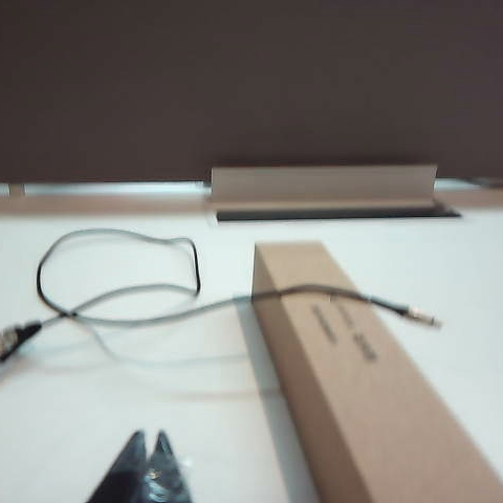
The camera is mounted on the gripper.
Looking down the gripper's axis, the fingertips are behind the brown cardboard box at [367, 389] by 13.7 cm.
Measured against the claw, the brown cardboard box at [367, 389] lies right.
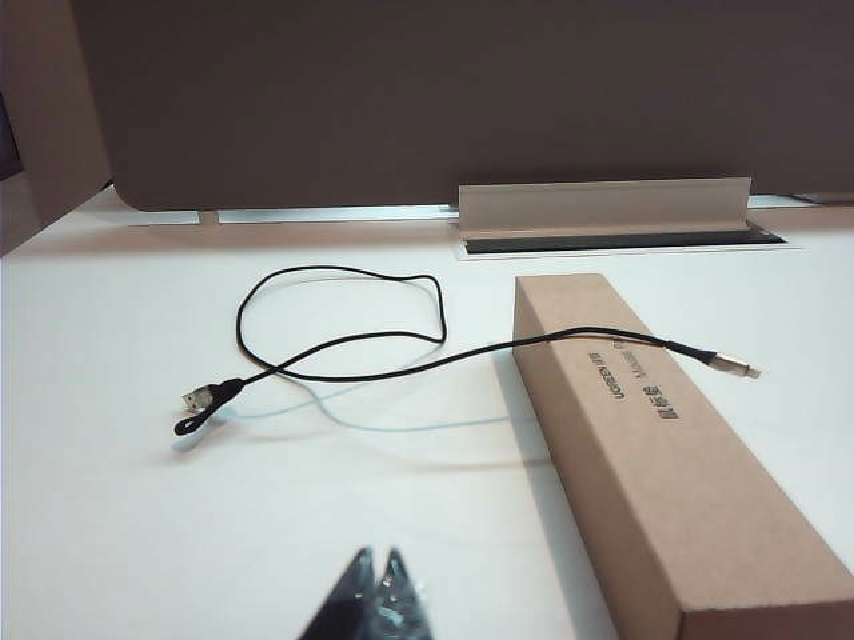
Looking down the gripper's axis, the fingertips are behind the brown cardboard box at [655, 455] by 14.2 cm.
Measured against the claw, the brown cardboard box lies right.
